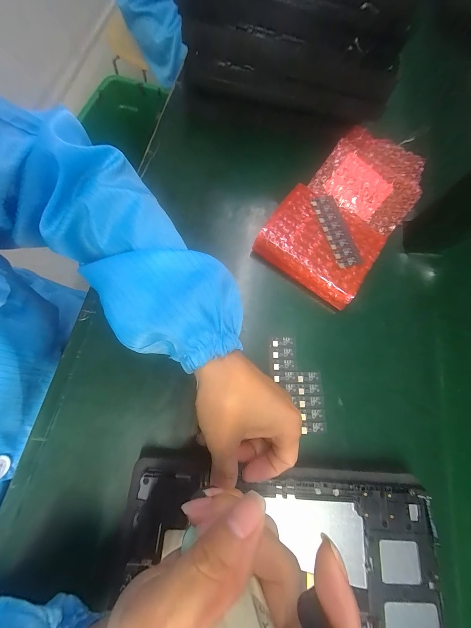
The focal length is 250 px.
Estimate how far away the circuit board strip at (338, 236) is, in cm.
28.6
